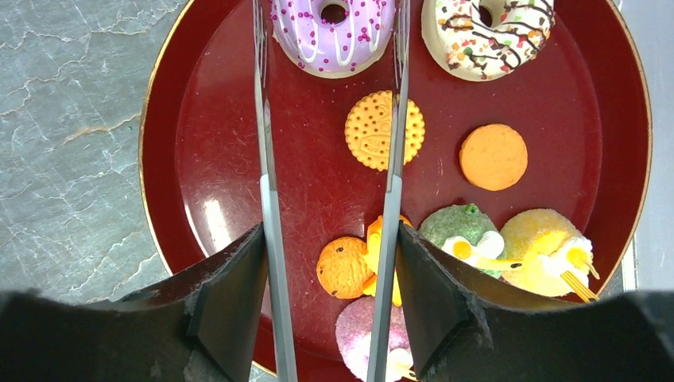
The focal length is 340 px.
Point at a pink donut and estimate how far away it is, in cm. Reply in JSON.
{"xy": [331, 32], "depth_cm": 17.7}
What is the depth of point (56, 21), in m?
0.21
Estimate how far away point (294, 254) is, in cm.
23.5
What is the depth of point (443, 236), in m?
0.21
